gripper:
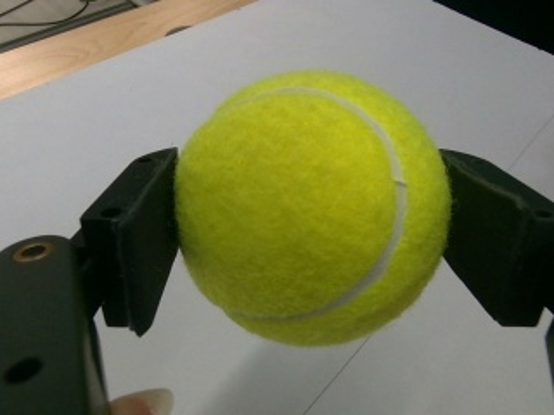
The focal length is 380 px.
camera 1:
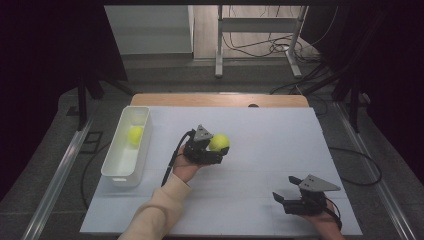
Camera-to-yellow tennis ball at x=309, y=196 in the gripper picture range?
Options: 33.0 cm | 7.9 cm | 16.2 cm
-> 7.9 cm
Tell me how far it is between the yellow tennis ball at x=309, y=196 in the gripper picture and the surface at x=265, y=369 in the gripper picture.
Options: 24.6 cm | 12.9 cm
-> 12.9 cm
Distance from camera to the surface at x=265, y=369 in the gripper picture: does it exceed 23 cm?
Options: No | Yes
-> No
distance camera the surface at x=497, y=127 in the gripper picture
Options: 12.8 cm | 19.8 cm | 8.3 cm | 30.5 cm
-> 30.5 cm
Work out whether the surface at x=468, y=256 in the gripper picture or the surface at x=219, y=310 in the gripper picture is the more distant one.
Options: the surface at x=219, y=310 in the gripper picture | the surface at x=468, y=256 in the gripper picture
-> the surface at x=219, y=310 in the gripper picture
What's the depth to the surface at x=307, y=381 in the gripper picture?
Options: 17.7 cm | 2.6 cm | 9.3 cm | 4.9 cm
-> 17.7 cm
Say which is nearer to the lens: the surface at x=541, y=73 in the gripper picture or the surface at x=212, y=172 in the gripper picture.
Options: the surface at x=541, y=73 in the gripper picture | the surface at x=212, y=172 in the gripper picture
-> the surface at x=212, y=172 in the gripper picture
